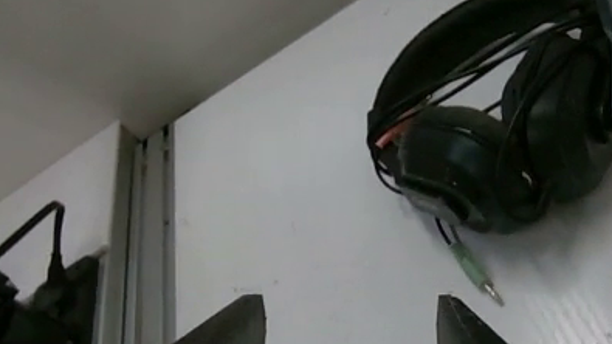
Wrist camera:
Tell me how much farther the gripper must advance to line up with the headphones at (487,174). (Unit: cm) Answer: about 13.0 cm
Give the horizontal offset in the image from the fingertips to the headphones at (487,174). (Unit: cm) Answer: right by 6.1 cm
